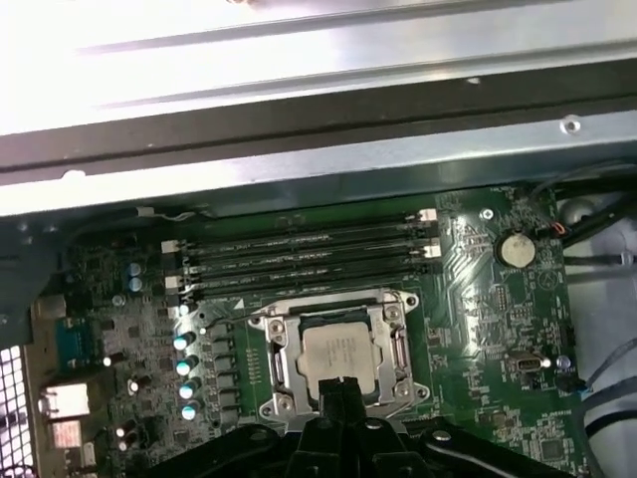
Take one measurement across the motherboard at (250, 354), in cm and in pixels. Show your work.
Real size ≈ 30.2 cm
Edge pixels: (60, 371), (572, 327)
Apparent size = √((572 − 60)² + (371 − 327)²) = 514 px
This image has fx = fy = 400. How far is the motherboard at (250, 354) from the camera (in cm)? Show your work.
Depth = focal length × real size / apparent size = 400 × 30.2 / 514 = 23.5 cm
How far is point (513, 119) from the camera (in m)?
0.09
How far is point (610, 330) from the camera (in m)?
0.25
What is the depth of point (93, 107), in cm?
26.4
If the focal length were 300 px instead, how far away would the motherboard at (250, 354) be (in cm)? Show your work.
Depth = focal length × real size / apparent size = 300 × 30.2 / 514 = 17.6 cm
